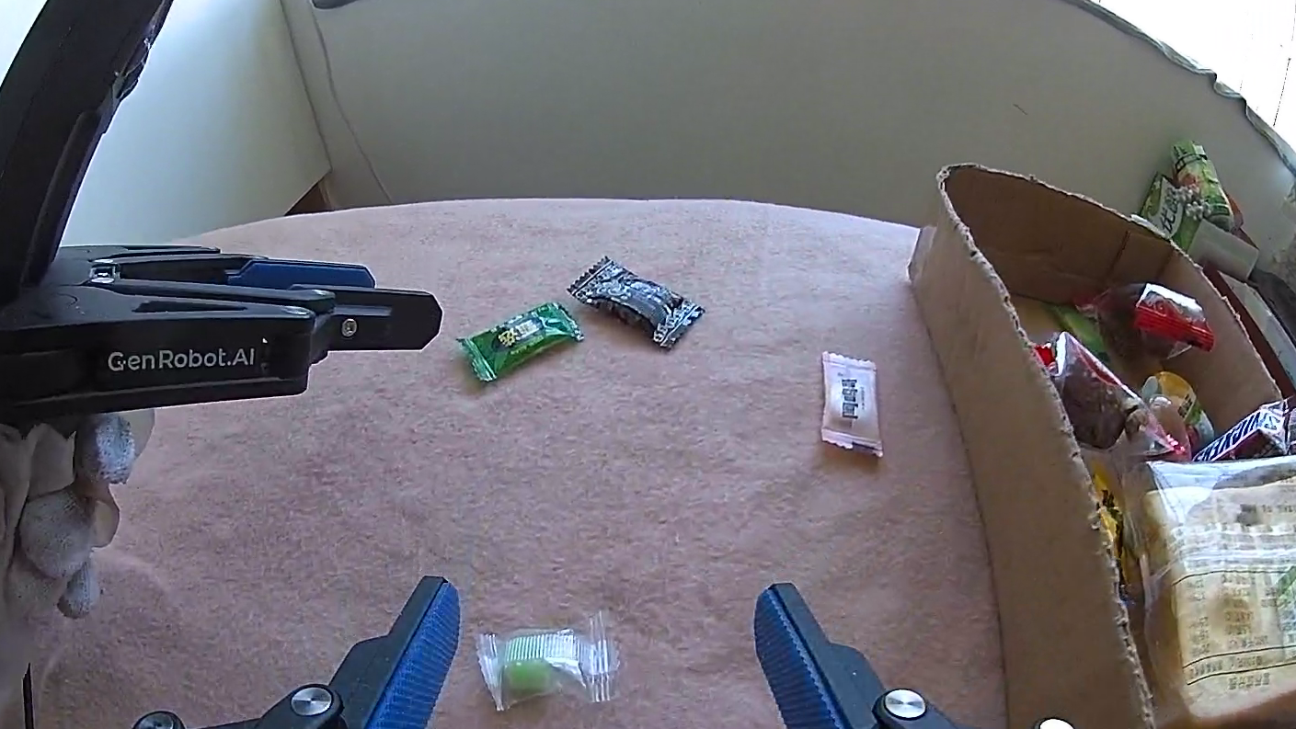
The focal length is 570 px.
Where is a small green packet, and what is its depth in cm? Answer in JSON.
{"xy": [524, 336], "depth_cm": 22.0}
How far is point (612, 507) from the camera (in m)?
0.178
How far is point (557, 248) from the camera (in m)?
0.265
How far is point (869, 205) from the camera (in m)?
0.625
